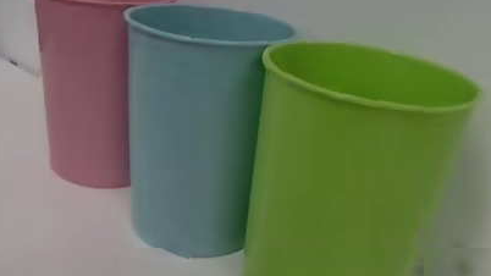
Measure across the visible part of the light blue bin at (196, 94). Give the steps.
Physical span ≈ 26.7 cm
Opposite edges: (210, 7), (210, 255)
Apparent span = 255 - 7 = 248 px
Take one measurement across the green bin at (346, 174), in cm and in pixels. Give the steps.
Physical span ≈ 14.0 cm
Opposite edges: (252, 188), (433, 206)
Apparent span = sqrt((433 - 252)^2 + (206 - 188)^2) = 182 px
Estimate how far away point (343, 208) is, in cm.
33.9
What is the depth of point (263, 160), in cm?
37.5
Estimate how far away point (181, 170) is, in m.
0.445
